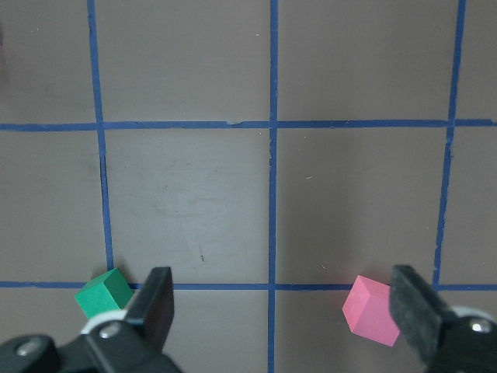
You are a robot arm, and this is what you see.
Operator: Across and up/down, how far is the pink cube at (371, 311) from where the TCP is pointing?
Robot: Go 133 mm to the right and 184 mm down.
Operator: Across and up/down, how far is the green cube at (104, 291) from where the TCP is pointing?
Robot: Go 218 mm to the left and 167 mm down.
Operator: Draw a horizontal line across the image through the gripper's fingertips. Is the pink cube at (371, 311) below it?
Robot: Yes.
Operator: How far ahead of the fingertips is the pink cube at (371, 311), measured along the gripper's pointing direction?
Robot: It's 280 mm.
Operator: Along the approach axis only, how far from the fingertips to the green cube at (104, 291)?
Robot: 291 mm or so.
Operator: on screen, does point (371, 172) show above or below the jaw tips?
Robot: In the 2D image, point (371, 172) is above the jaw tips.
